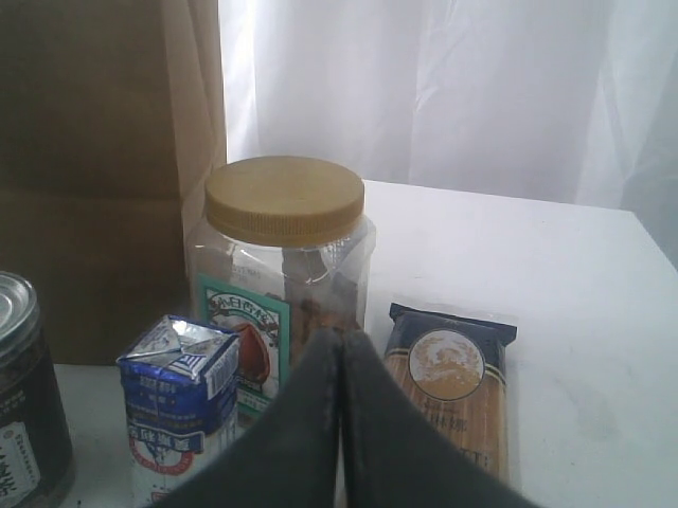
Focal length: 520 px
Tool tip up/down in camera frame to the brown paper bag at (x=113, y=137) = Up
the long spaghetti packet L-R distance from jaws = 8cm right
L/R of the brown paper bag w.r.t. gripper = Left
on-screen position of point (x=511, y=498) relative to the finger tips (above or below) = Below
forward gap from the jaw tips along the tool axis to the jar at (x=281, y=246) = 15cm
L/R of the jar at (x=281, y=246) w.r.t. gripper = Left
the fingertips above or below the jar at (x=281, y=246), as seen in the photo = Below
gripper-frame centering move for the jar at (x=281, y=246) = 3cm left, 3cm down
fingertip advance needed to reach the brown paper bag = 20cm
